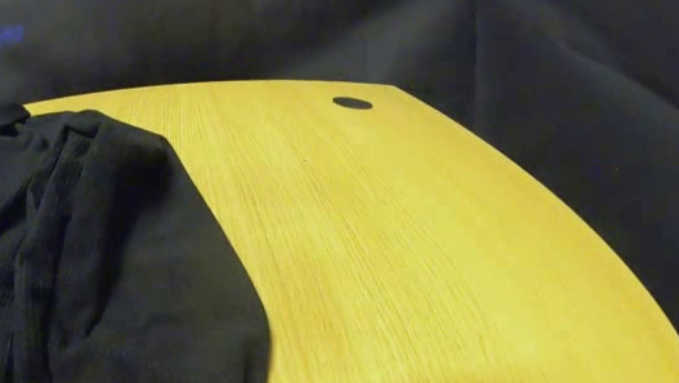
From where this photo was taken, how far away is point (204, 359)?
149 millimetres
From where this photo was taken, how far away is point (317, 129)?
435 millimetres
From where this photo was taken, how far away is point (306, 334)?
177 millimetres
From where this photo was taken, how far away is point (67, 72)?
646 millimetres
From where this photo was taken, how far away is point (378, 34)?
839 millimetres
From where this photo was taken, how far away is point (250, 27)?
744 millimetres
